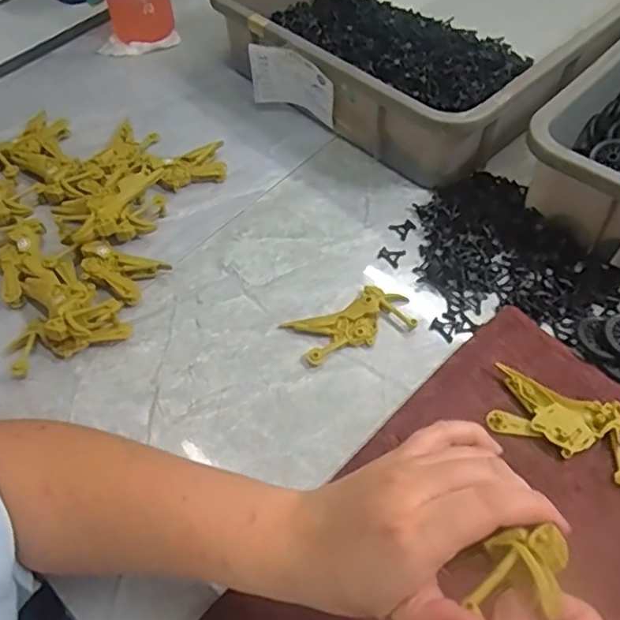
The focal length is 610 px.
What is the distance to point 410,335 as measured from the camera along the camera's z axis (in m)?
0.505

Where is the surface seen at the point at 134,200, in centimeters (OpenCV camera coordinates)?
(-17.0, -10.5, 57.2)

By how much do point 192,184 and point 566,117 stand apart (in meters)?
0.353

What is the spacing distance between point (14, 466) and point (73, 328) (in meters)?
0.150

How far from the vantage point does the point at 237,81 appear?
28.03 inches

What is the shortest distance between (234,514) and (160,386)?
0.182m

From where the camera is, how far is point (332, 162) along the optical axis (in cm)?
63.1

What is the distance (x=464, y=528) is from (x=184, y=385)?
0.269 m

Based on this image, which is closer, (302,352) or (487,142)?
(302,352)

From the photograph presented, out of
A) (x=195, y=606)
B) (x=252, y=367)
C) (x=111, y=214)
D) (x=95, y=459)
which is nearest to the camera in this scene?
(x=95, y=459)

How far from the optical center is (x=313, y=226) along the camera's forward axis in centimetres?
57.3

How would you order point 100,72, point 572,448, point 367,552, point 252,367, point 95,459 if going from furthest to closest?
point 100,72 > point 252,367 > point 572,448 > point 95,459 > point 367,552

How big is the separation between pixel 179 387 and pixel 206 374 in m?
0.023

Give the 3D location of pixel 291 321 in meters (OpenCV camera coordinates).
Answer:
(-0.016, 0.009, 0.508)

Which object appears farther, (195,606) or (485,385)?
(485,385)

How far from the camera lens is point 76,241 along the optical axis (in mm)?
537

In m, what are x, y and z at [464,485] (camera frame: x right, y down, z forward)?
(0.069, 0.078, 0.286)

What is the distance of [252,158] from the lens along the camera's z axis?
62.8cm

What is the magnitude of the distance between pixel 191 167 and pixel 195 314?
0.567ft

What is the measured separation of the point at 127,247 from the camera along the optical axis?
1.845ft

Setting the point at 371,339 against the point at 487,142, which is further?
the point at 487,142

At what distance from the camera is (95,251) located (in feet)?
1.768

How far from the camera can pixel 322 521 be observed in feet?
1.005
